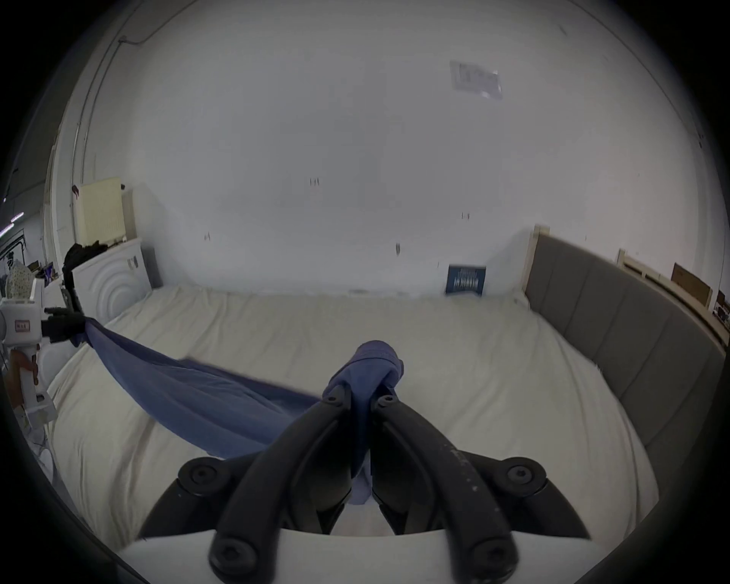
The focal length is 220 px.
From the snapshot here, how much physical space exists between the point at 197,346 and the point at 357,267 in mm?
680

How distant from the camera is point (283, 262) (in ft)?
3.10

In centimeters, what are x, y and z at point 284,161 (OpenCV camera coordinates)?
(-33.6, -54.7, 75.3)

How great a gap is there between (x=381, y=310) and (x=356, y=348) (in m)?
0.23

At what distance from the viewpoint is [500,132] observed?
23.78 inches

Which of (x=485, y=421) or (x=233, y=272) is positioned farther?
(x=233, y=272)

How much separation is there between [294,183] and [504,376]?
97.5 centimetres

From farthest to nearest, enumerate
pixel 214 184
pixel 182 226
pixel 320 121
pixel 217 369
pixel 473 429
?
pixel 182 226 > pixel 214 184 > pixel 320 121 > pixel 217 369 > pixel 473 429

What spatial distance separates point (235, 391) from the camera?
363 millimetres

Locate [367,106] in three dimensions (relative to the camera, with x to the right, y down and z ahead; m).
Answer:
(0.010, -0.723, 0.633)

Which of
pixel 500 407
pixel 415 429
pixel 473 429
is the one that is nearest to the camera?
pixel 415 429

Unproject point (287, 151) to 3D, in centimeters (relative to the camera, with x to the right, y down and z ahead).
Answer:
(-32.1, -58.6, 73.4)

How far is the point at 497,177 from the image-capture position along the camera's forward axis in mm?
692

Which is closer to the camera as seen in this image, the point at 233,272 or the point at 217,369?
the point at 217,369

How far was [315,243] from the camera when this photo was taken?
89.3 cm

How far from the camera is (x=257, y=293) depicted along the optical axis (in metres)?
0.91

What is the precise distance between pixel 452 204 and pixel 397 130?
365mm

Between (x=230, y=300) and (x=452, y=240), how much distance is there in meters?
0.97

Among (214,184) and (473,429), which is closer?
(473,429)

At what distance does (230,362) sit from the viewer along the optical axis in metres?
0.47

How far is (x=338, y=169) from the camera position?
0.76 m

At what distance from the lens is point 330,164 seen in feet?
2.46

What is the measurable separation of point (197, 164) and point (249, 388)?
1.13 meters
